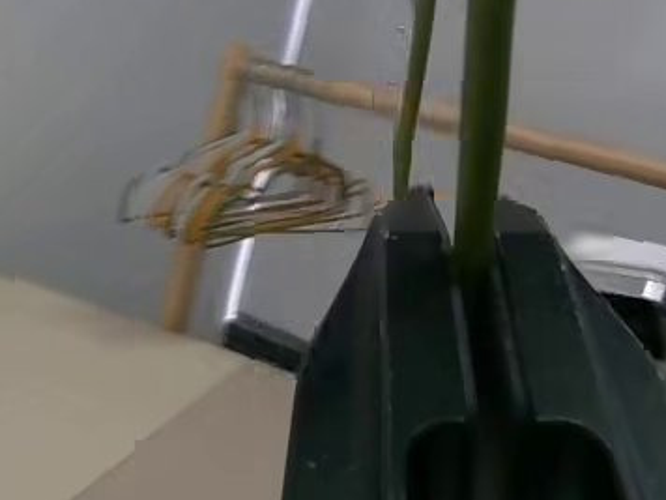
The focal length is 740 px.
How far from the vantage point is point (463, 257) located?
0.249 ft

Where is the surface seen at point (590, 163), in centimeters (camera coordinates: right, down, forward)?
(25.7, -8.6, 71.8)

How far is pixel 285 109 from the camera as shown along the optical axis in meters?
0.834

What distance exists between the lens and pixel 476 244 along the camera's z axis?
0.075m

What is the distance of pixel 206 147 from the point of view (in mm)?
806

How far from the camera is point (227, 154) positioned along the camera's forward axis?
79.1cm

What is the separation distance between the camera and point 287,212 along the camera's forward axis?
836 millimetres

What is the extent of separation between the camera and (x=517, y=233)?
0.247 feet

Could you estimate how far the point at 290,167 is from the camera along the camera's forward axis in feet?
2.718

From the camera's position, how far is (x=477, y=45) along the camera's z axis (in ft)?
0.209
